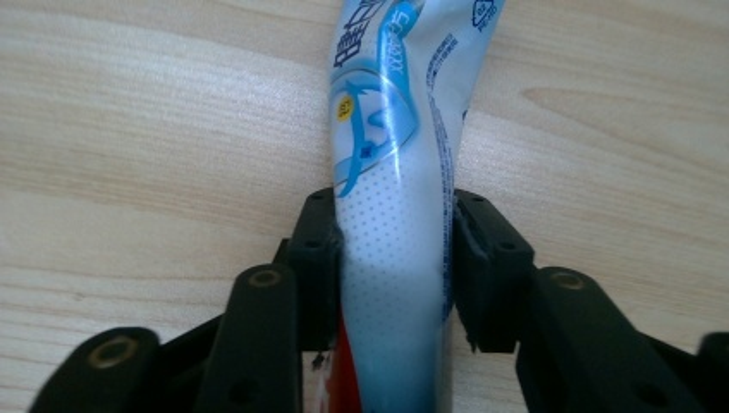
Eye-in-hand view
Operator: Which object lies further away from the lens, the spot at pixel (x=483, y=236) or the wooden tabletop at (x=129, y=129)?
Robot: The wooden tabletop at (x=129, y=129).
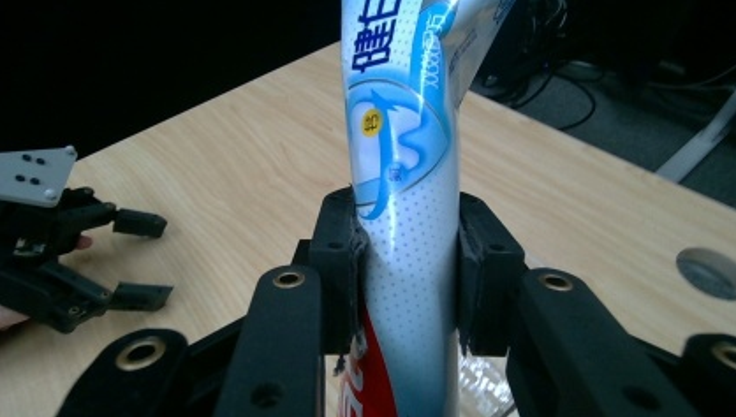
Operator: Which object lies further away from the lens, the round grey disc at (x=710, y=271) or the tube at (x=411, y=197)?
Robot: The round grey disc.
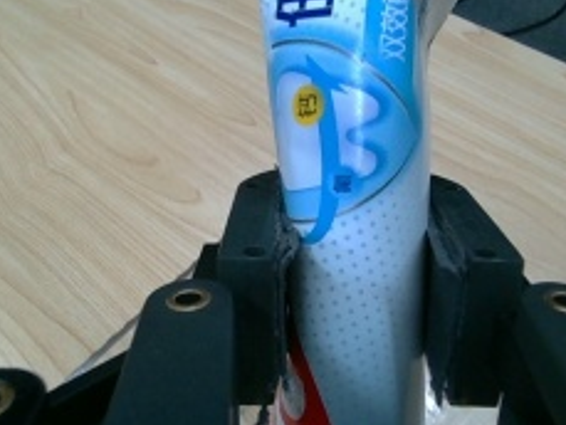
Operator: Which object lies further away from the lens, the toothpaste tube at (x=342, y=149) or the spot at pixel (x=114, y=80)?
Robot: The spot at pixel (x=114, y=80).
